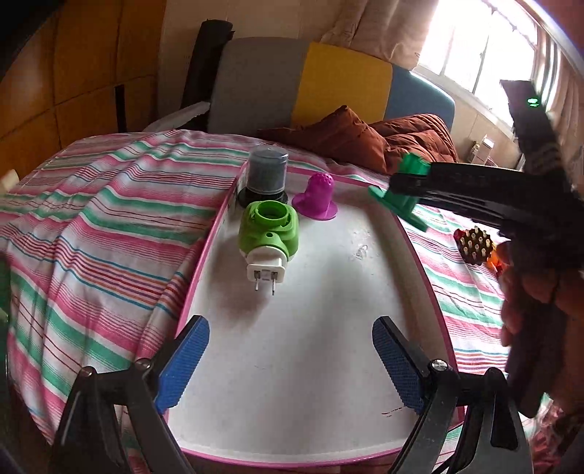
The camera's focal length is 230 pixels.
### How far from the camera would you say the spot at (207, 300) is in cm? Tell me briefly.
Roughly 16.0 cm from the viewpoint.

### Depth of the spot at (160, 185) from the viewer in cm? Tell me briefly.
It's about 26.8 cm away.

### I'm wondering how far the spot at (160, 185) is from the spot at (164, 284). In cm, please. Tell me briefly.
About 17.7 cm.

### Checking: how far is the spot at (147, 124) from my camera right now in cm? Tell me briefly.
That's 95.4 cm.

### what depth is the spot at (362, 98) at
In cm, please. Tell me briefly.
It's roughly 73.8 cm from the lens.

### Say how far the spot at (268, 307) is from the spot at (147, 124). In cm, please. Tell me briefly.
139.3 cm

